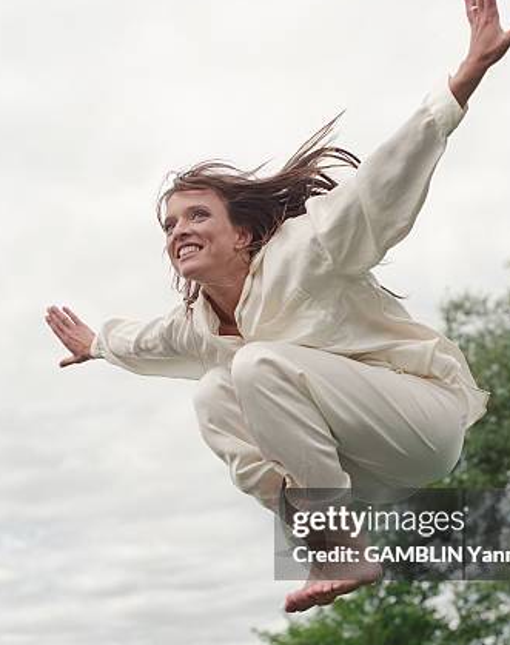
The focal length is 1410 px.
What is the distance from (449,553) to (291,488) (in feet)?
4.69

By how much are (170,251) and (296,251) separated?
0.28m

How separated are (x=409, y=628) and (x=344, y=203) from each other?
9.25 m

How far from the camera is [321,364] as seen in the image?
8.90 feet

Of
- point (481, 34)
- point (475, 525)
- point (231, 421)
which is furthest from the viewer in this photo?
point (475, 525)

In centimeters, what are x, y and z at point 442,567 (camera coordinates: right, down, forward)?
(142, 185, 1058)

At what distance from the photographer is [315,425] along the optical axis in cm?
269

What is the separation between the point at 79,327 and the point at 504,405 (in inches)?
319

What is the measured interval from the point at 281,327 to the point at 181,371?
1.55 ft

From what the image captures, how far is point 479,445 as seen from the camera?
11197mm

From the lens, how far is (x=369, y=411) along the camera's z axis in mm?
2747

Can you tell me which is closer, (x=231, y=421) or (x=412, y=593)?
(x=231, y=421)

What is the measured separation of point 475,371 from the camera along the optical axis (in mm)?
11182

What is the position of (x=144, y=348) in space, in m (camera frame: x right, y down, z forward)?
(-0.25, 0.06, 3.14)

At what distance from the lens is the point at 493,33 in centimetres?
244

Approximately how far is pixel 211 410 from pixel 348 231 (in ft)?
1.70

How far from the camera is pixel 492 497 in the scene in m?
10.7

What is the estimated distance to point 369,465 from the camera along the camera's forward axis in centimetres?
290

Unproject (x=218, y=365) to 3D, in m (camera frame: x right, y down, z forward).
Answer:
(-0.08, 0.09, 3.03)

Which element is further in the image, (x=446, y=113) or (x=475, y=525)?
(x=475, y=525)

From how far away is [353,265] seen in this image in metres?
2.65

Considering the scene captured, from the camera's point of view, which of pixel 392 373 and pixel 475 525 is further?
pixel 475 525

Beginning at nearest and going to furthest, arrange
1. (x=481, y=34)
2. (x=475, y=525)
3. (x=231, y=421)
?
(x=481, y=34), (x=231, y=421), (x=475, y=525)
